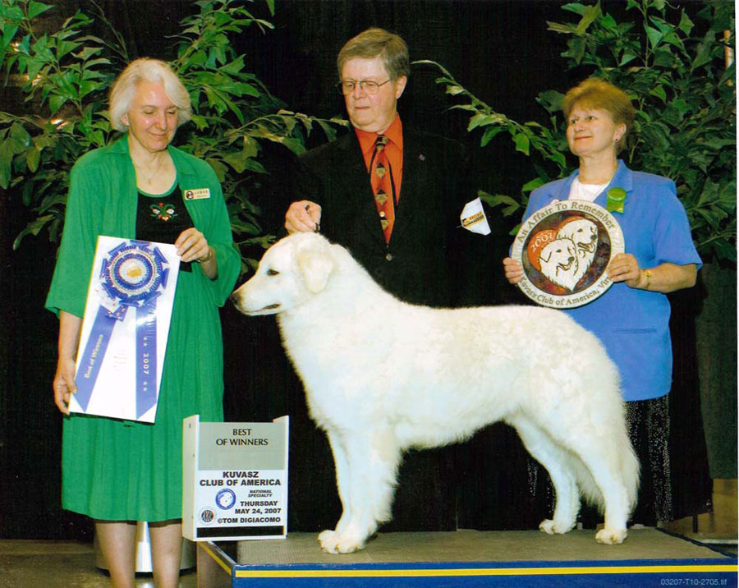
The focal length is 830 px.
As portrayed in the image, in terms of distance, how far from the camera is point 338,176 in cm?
323

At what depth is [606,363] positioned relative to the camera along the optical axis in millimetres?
3033

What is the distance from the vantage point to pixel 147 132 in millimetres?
2949

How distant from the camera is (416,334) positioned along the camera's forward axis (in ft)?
9.62

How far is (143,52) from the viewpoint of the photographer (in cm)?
388

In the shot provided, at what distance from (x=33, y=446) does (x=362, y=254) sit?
210cm

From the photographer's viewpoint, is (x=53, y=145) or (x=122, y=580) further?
(x=53, y=145)

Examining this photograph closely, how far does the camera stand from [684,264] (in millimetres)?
3098

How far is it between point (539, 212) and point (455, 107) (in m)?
0.66

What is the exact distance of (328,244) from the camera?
9.52ft

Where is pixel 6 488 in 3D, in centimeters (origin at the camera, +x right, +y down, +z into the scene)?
(-181, 97, 415)

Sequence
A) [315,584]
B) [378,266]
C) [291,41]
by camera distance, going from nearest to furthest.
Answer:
1. [315,584]
2. [378,266]
3. [291,41]

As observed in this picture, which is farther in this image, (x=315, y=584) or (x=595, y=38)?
(x=595, y=38)

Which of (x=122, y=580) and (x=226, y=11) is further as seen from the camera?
(x=226, y=11)

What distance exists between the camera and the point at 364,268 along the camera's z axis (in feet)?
10.3

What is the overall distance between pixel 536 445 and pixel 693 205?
1436 mm

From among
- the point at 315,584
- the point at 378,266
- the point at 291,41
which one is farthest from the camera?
the point at 291,41

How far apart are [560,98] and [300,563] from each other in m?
2.26

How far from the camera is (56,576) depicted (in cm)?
412

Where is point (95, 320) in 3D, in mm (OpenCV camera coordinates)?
(-944, 92, 2869)

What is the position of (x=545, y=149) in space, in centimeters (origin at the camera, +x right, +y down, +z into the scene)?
(80, -65, 376)

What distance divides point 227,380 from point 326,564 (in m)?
1.19

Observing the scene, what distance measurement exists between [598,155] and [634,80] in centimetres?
83
